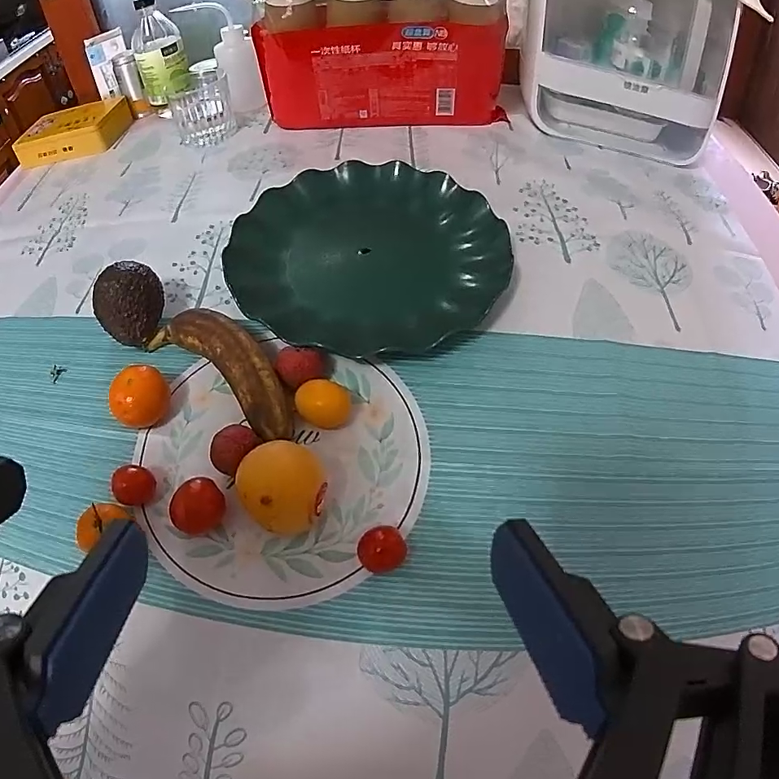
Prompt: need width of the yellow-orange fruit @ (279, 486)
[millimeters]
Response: ~54 millimeters

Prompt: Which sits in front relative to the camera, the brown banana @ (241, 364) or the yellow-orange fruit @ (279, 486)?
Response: the yellow-orange fruit

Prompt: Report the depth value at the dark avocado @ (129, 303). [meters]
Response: ~0.364 meters

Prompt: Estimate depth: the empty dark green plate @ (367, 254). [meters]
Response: ~0.418 meters

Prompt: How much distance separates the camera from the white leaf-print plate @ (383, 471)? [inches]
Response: ~12.4 inches

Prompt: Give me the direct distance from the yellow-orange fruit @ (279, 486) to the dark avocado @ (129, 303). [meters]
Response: ~0.198 meters

